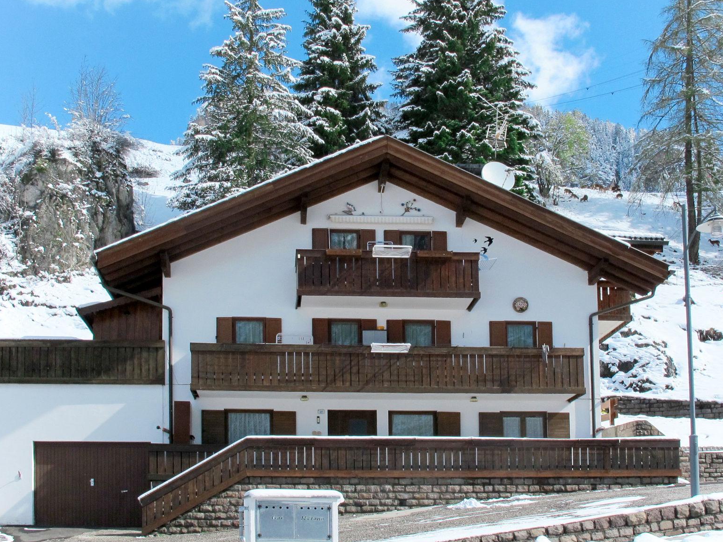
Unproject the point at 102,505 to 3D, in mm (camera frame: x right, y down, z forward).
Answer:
(-6121, 5534, 21595)

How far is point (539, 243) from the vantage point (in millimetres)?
23631

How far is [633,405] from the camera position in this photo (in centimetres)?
3124

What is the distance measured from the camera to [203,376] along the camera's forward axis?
2126cm

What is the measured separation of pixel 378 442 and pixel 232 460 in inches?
125

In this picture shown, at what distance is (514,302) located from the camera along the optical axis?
76.7 ft

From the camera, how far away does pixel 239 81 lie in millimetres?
36917

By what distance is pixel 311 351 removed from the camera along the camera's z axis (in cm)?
2160

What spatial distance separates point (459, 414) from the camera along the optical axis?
22703 mm

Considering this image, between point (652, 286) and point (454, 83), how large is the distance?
1757 cm

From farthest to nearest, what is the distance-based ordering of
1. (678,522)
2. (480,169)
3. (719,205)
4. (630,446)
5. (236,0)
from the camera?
(719,205) → (236,0) → (480,169) → (630,446) → (678,522)

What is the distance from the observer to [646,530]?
12212 millimetres

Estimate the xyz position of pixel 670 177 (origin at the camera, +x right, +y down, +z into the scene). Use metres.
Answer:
(15.90, -4.82, 45.29)

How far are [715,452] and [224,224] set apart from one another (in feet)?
43.3

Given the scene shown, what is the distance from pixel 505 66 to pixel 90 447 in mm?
25906

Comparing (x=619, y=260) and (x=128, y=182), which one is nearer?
(x=619, y=260)

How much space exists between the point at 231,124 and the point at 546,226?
17691 millimetres

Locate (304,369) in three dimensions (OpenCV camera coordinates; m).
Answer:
(-1.35, 2.35, 21.49)

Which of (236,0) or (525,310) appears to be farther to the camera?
(236,0)

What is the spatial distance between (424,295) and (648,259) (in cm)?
582

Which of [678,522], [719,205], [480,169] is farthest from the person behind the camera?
[719,205]

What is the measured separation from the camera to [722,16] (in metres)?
45.2

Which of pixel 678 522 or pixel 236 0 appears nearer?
pixel 678 522
